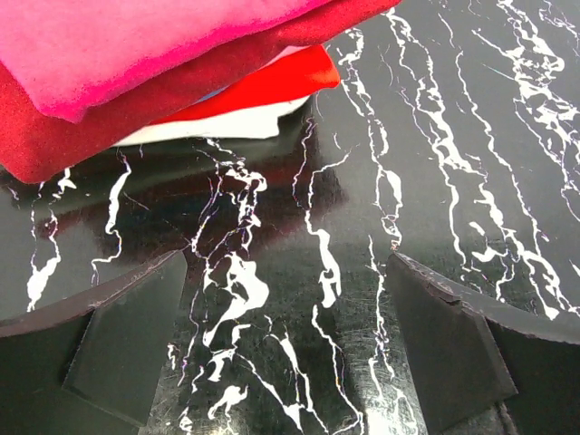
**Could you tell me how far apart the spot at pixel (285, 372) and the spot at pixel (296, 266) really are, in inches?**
2.5 inches.

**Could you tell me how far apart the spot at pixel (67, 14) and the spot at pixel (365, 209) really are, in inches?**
7.5 inches.

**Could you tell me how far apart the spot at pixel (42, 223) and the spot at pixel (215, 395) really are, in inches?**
6.3 inches.

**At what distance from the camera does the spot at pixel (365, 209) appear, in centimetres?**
24.7 centimetres.

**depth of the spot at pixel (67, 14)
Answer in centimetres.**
12.5 centimetres.

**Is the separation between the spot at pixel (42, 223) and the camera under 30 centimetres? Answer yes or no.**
Yes.

